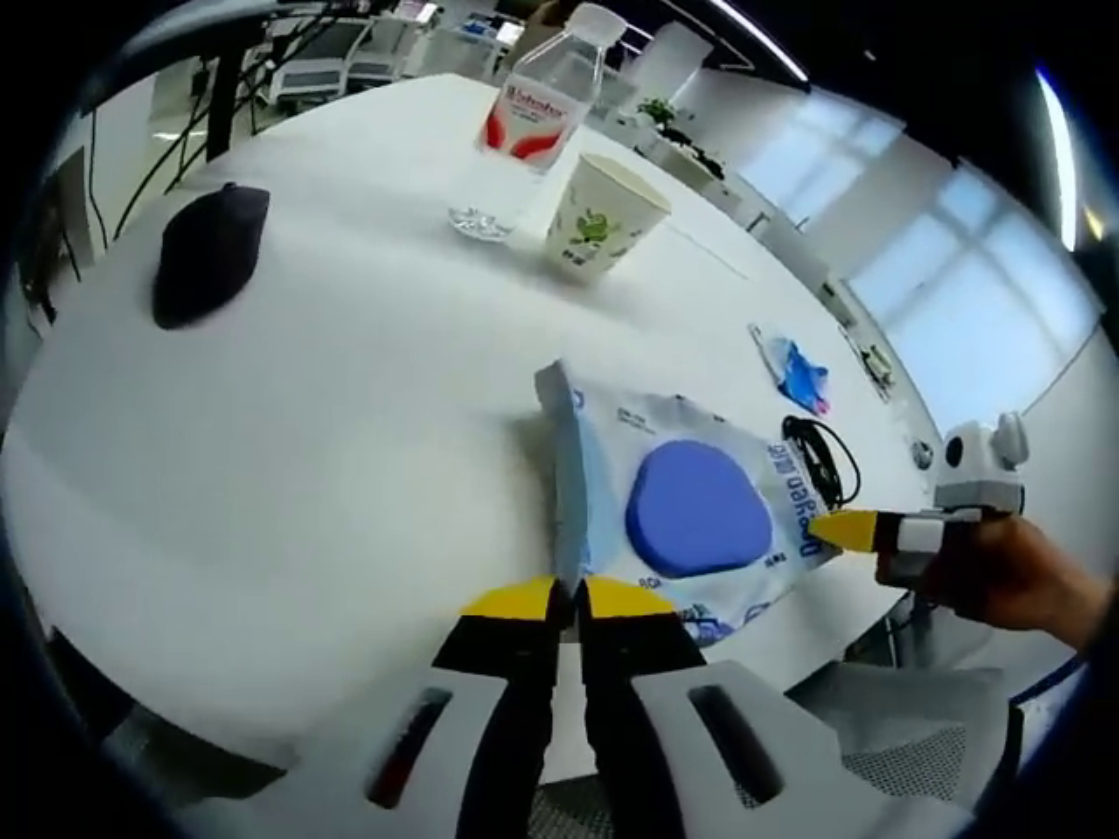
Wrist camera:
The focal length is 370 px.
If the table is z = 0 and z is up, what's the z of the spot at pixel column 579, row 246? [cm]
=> 2.8 cm
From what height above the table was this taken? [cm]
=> 12.8 cm
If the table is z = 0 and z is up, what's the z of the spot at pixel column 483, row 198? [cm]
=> 3.0 cm
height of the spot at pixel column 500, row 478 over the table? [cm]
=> 0.0 cm
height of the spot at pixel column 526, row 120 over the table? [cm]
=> 9.1 cm
